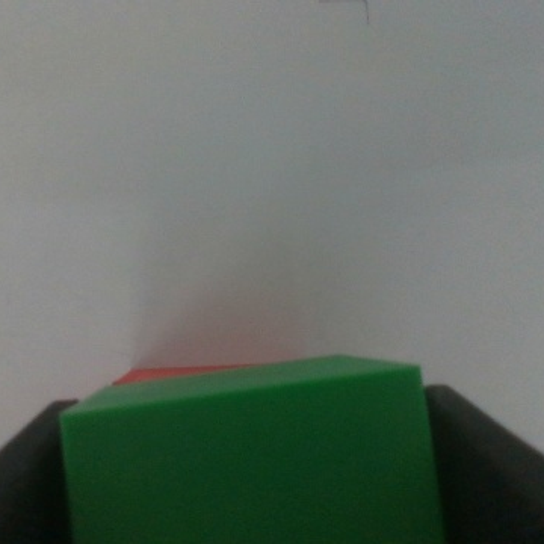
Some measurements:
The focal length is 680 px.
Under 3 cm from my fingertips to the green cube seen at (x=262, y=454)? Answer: yes
